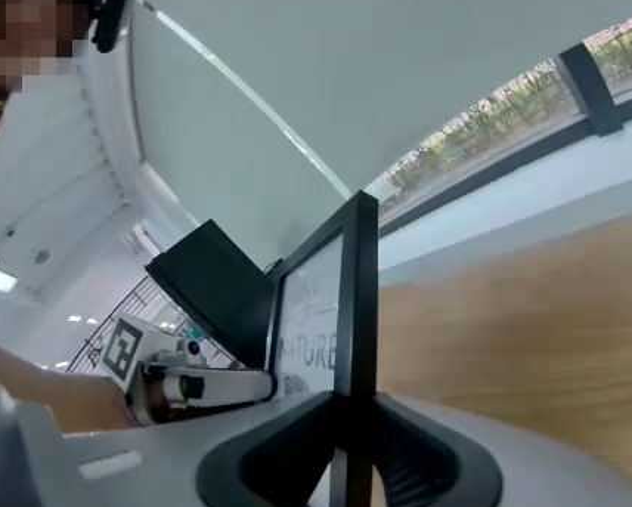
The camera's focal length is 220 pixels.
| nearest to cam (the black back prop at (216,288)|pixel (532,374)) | Pixel (532,374). |
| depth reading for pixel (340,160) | 0.810 m. |
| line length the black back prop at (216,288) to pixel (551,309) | 1.115 m. |
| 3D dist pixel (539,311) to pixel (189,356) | 0.371 m. |
